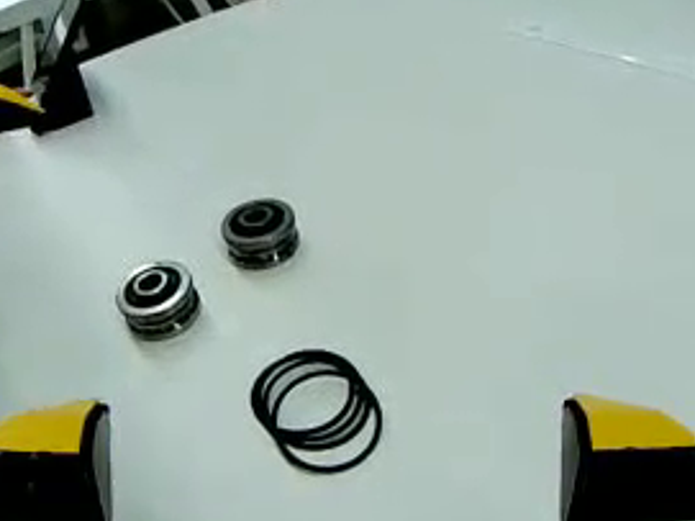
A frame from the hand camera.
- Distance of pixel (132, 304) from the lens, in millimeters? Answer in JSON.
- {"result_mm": 256}
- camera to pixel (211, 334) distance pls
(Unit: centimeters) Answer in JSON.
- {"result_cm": 26.1}
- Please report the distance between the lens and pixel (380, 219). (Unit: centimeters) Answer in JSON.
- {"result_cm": 31.5}
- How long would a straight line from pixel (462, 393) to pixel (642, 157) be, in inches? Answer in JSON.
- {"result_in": 8.6}
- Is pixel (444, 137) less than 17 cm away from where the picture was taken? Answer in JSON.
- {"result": false}
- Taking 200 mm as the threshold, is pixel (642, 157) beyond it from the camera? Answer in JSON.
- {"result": true}
